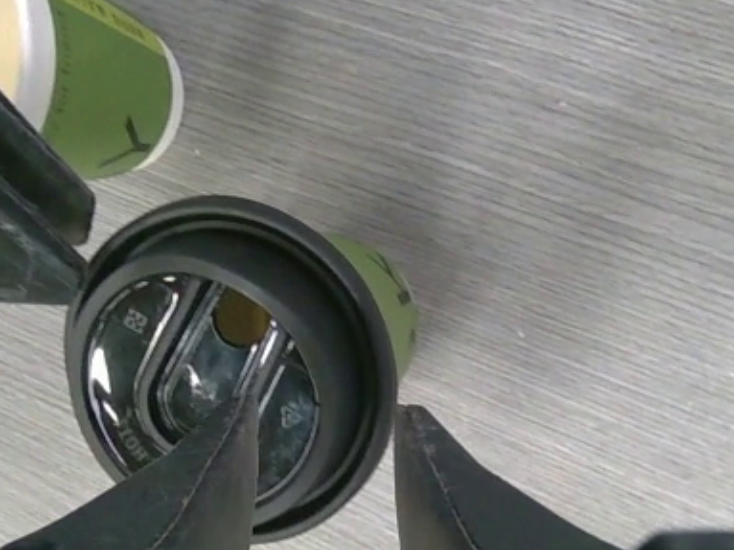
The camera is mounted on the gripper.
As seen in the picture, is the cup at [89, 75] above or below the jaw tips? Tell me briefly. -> The cup at [89, 75] appears above the jaw tips in the picture.
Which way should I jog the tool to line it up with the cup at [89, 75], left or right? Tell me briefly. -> Left.
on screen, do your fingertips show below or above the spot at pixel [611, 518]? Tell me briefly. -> In the image, the fingertips are above the spot at pixel [611, 518].
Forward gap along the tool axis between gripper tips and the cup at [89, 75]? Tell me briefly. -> Around 125 mm forward.
